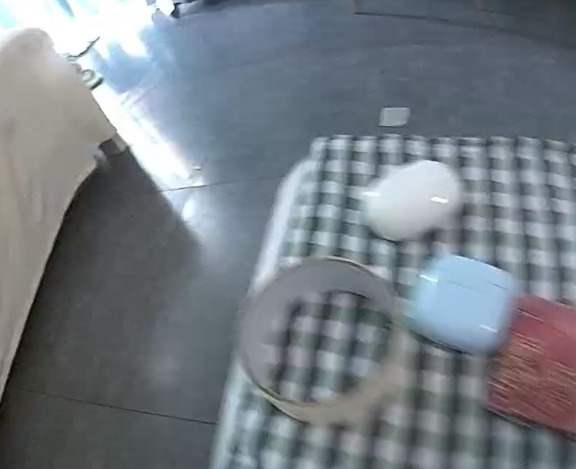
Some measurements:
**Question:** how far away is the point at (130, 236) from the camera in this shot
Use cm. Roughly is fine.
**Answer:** 120 centimetres

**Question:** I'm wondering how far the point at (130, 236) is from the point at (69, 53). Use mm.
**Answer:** 2135 millimetres

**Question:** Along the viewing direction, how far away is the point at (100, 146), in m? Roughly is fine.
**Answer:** 1.43 metres

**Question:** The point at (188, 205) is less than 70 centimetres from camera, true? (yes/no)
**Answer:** No

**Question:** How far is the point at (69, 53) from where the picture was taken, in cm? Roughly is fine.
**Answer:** 258 centimetres

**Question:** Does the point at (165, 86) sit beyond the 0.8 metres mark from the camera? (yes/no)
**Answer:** Yes

